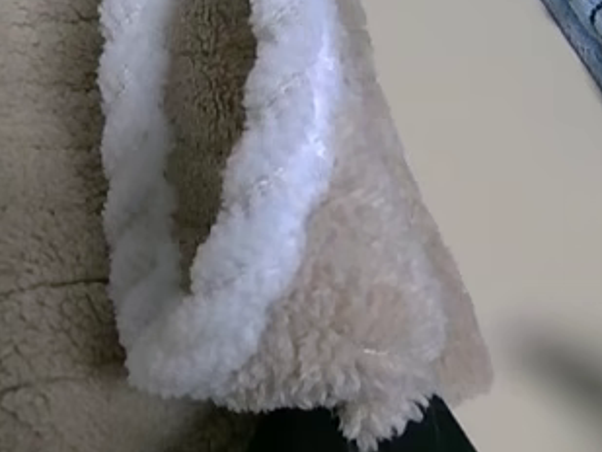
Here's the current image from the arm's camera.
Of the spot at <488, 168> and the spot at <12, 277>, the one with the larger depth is the spot at <488, 168>.
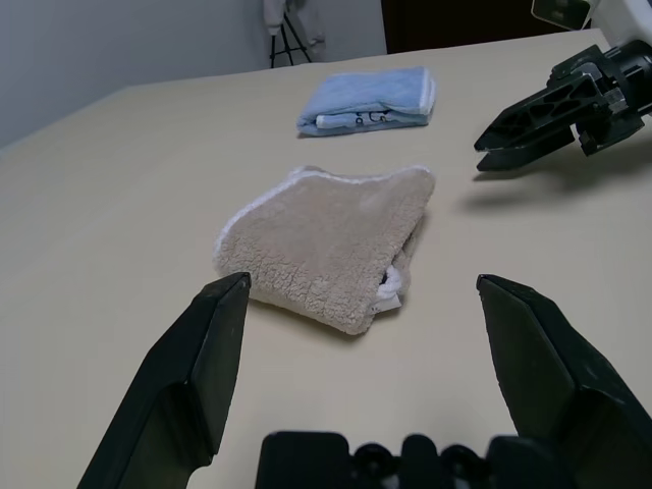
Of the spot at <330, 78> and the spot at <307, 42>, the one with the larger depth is the spot at <307, 42>.
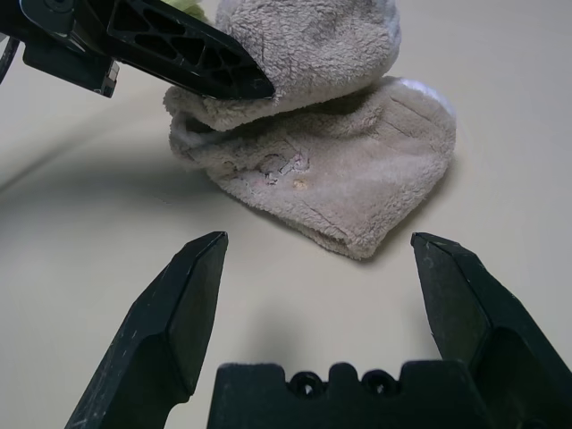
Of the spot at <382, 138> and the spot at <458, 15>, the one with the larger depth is the spot at <458, 15>.
